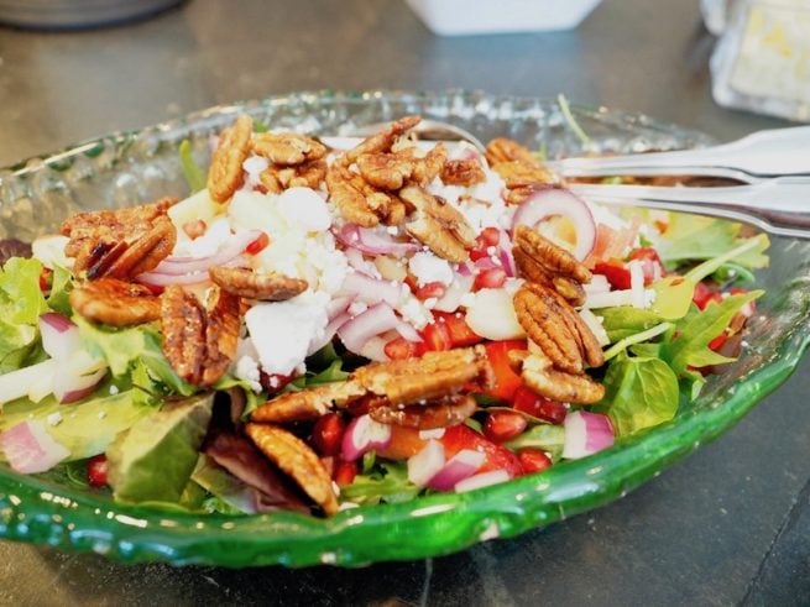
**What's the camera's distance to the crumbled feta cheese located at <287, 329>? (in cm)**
31.6 centimetres

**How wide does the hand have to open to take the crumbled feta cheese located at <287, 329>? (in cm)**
2.5 centimetres

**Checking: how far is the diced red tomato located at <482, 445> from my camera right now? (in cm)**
32.2 centimetres

